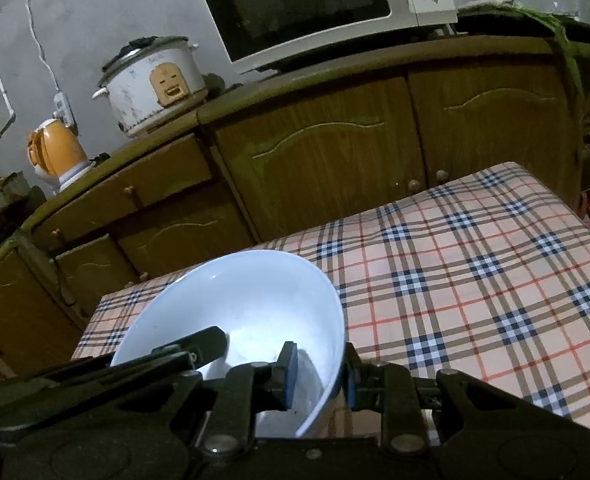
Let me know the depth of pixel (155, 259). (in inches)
About 31 inches from the camera.
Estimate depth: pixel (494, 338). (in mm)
About 267 millimeters.
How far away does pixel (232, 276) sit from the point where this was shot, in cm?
18 centimeters.
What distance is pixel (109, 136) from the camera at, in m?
About 1.11 meters from the camera.
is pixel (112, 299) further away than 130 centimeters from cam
No.
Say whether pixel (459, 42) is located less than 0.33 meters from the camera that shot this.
No.
